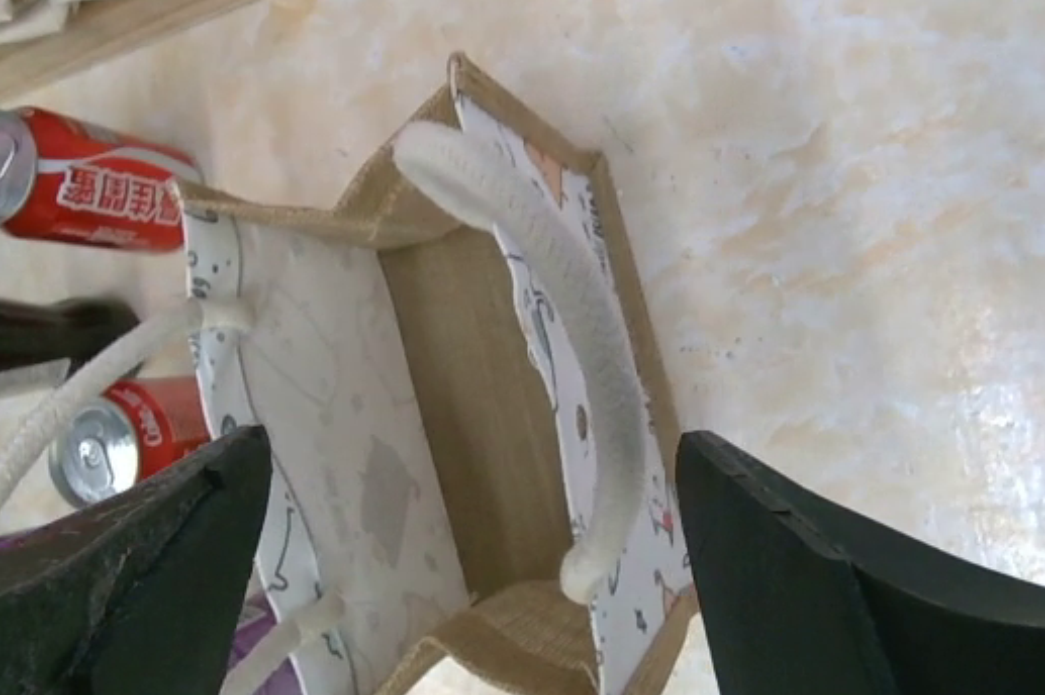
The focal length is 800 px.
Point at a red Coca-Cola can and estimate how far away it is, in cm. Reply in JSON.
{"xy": [39, 174], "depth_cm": 36.8}
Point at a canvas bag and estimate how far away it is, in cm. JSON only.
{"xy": [469, 338], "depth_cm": 40.9}
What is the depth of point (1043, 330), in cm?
32.5
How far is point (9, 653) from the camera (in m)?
0.068
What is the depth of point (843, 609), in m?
0.082
